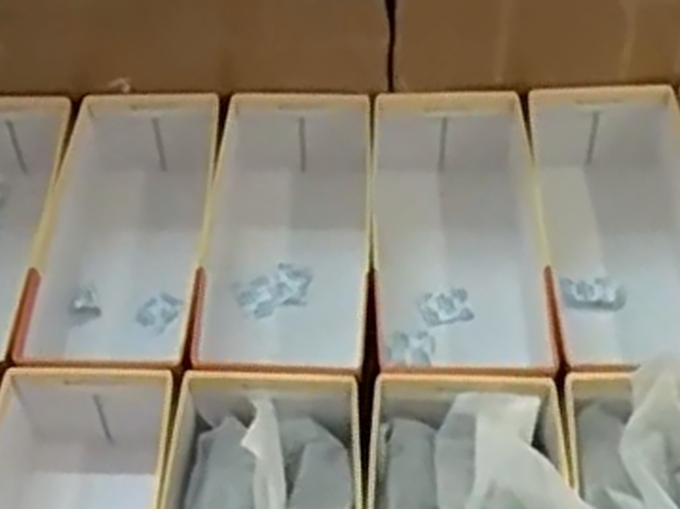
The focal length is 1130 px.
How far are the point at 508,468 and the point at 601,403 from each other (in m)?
0.098

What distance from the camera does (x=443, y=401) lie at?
801mm

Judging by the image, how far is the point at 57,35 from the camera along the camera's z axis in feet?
3.247

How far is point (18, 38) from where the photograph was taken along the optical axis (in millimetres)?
986

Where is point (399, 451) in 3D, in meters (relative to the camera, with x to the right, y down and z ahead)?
(0.039, 0.130, 0.770)

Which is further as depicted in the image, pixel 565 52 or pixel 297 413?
pixel 565 52

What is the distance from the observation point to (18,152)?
1052mm

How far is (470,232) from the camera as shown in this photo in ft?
3.235

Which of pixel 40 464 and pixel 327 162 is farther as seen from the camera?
pixel 327 162

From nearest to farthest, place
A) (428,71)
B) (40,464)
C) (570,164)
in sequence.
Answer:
1. (40,464)
2. (428,71)
3. (570,164)

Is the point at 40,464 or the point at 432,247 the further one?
the point at 432,247

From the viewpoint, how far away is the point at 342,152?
1011 mm

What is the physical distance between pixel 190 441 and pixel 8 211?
35.1 cm

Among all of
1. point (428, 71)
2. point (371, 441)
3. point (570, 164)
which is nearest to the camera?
point (371, 441)

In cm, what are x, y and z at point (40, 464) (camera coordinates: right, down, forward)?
(-22.9, 16.1, 86.8)

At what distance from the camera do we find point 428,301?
946mm

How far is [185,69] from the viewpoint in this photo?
1.090m

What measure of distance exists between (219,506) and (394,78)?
1.291 ft

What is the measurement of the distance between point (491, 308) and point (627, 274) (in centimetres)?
11.9

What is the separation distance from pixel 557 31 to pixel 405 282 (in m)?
0.242

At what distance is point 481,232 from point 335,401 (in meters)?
0.249

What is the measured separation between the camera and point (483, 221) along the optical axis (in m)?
0.986

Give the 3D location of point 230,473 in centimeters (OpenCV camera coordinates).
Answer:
(-7.3, 14.5, 76.2)
